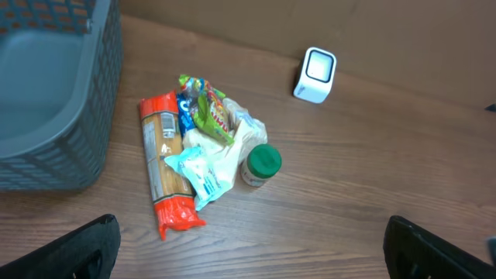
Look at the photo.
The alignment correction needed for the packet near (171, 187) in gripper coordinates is 141 millimetres left and 207 millimetres down.
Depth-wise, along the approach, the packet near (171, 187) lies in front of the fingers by 304 millimetres.
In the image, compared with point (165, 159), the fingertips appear lower.
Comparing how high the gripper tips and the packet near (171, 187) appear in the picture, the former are lower.
